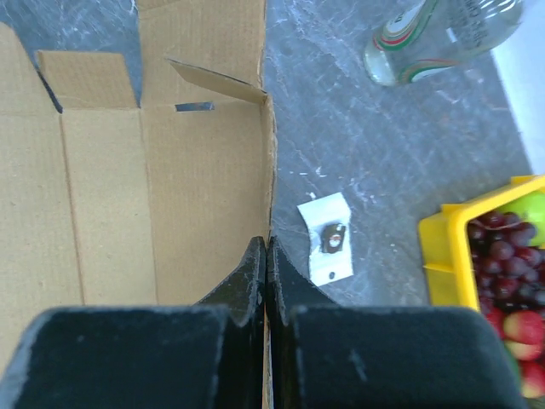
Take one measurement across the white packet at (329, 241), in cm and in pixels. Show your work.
Physical size ≈ 8.3 cm
Endpoints: (322, 199), (336, 280)
Size in pixels = sqrt((336 - 322)^2 + (280 - 199)^2) = 82 px
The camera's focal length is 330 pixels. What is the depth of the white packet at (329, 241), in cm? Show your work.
Depth = focal length * physical size / size in pixels = 330 * 8.3 / 82 = 33.4 cm
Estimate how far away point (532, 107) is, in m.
0.473
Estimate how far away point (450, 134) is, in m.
0.408
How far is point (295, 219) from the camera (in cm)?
31.2
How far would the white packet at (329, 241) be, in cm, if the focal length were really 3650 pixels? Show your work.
Depth = focal length * physical size / size in pixels = 3650 * 8.3 / 82 = 369.5 cm
